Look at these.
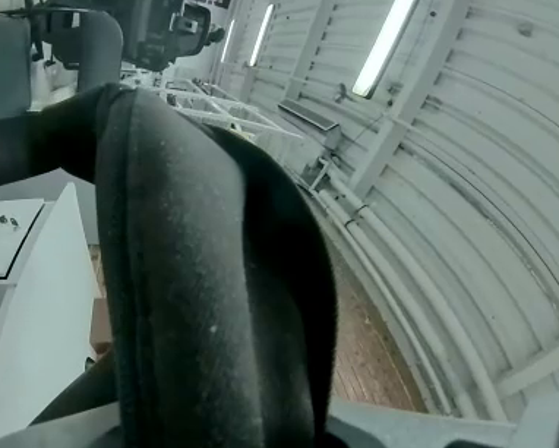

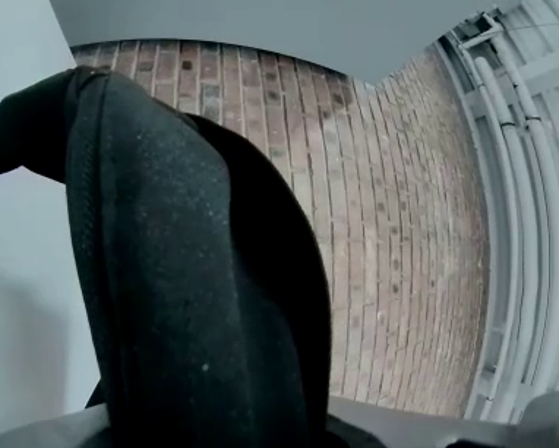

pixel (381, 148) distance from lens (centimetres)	79
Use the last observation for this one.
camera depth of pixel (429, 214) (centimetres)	86
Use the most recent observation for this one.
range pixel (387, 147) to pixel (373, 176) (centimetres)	16
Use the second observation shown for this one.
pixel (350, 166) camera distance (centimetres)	71
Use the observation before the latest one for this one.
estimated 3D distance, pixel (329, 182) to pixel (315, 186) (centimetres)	15
